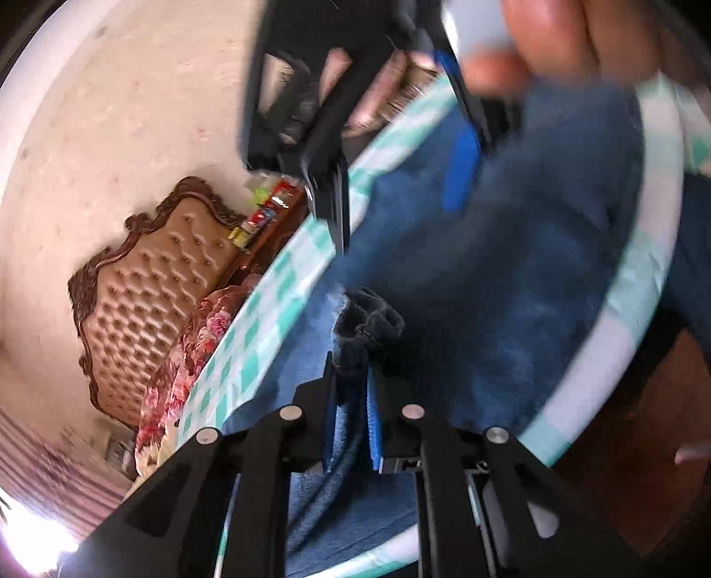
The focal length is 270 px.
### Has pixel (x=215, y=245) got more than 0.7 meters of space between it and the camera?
yes

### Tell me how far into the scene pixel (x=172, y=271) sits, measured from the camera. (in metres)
about 1.31 meters

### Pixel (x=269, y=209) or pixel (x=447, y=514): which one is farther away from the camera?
pixel (x=269, y=209)

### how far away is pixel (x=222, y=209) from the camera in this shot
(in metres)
about 1.32 meters

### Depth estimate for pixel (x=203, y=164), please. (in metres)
about 1.23 meters

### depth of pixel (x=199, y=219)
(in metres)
about 1.27 meters

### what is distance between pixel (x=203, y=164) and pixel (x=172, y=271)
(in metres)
about 0.63 meters

